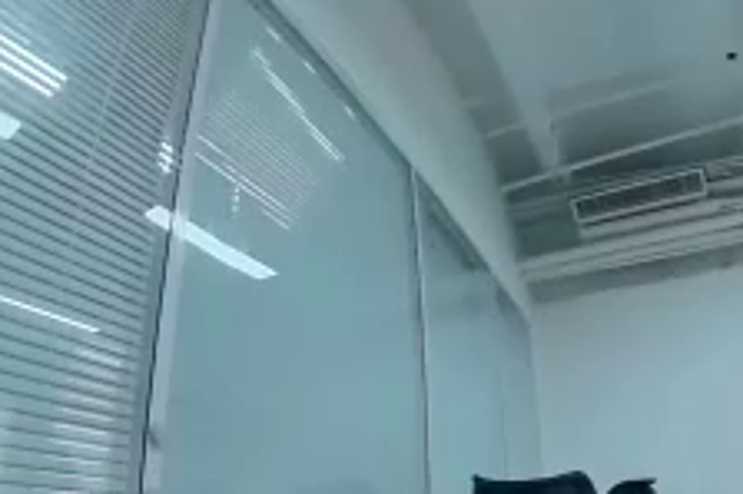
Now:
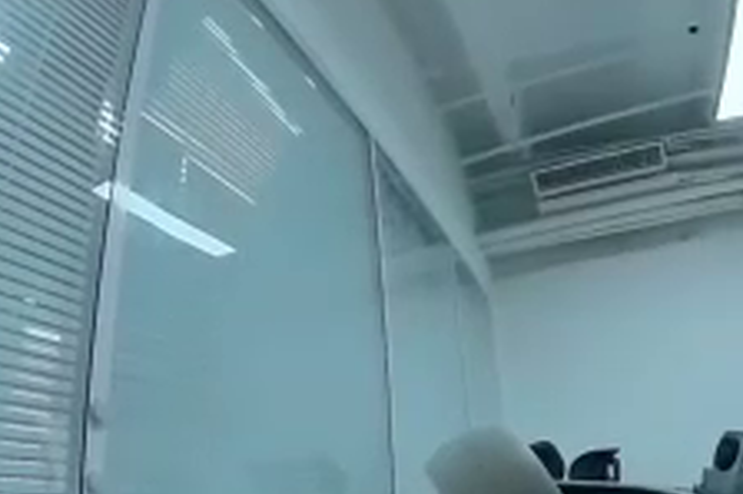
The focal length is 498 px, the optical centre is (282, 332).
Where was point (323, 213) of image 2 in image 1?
[365, 244]
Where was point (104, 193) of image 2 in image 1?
[161, 222]
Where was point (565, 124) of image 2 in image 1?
[605, 151]
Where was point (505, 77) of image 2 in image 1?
[545, 106]
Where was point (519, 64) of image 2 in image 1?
[558, 93]
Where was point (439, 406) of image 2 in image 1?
[476, 432]
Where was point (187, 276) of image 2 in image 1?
[233, 300]
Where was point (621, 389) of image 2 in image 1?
[659, 415]
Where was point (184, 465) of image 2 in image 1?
[230, 484]
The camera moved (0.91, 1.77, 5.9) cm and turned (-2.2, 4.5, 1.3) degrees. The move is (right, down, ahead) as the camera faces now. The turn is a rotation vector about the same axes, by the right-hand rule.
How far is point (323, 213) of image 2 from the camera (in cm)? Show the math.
Match in image 1: (365, 244)
Lens distortion: small
Corrected for the turn = (365, 244) rotated by (2.2, -4.5, -1.3) degrees = (323, 224)
Shift in y = 224 − 213 = 11 px
Pixels from centre = 224 − 332 = -108 px
Depth = (focal length × move down − pixels from centre × move ahead) ÷ shift = (498 × 1.77 − (-108) × 5.9) ÷ 11 = (881.46 − (-637.2)) ÷ 11 = 1518.66 ÷ 11 = 138.1 cm
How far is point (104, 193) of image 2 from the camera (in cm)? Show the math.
Match in image 1: (161, 222)
Lens distortion: too large to triangulate
Depth by eye ≈ 74.1 cm
